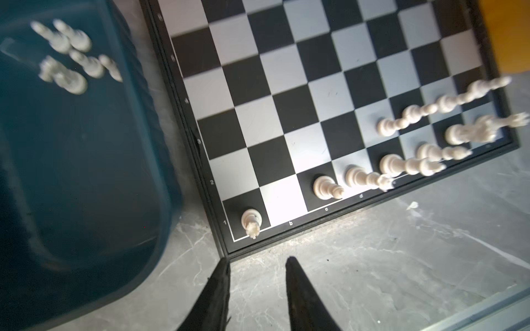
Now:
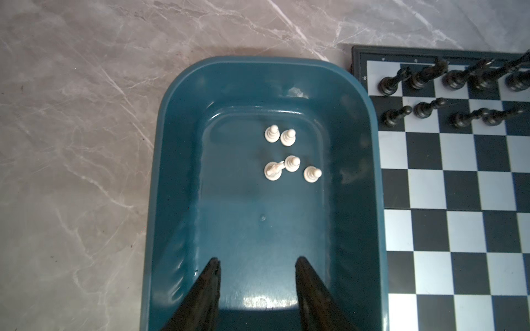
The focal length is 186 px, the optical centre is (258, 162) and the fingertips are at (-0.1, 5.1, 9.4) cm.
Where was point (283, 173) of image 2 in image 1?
[89, 81]
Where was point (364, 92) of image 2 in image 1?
out of view
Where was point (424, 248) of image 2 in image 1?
[244, 100]
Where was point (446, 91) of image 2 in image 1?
out of view
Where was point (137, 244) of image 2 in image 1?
out of view
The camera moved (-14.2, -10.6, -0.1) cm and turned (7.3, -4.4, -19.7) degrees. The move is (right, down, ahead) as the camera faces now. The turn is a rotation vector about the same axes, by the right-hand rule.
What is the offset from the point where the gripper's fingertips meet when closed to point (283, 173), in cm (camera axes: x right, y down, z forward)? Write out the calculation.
Same point in image 1: (89, 81)
Lens distortion: small
With the camera's turn undone = (89, 81) rotated by (-7.3, 4.4, 19.7) degrees = (150, 68)
Disparity in x = 150 - 283 = -133 px
Pixels from centre = 150 - 258 = -108 px
Depth = (focal length * move right - pixels from centre * move ahead) / disparity = (186 * (-14.2) - (-108) * (-0.1)) / (-133) = (-2641.2 - 10.8) / (-133) = -2652 / (-133) = 19.9 cm
Right of the camera = (x - centre x) * depth / focal length = (283 - 258) * 19.9 / 186 = 2.7 cm
Down from the camera = (y - centre y) * depth / focal length = (173 - 162) * 19.9 / 186 = 1.2 cm
From the fingertips = (right, down, depth) - fingertips = (2.7, 1.2, 19.9) - (-0.1, 5.1, 9.4) = (2.8, -3.9, 10.5) cm
Is that point where the fingertips would close? no
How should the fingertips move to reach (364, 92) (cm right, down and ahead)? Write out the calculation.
Same point in image 1: out of view, so can't triangulate
Depth ≈ 14.2 cm
Right of the camera ≈ 8.2 cm
Down from the camera ≈ -5.0 cm
From the fingertips = (right, down, depth) - fingertips = (8.2, -5.0, 14.2) - (-0.1, 5.1, 9.4) = (8.3, -10.1, 4.8) cm
Is that point where the fingertips would close? no
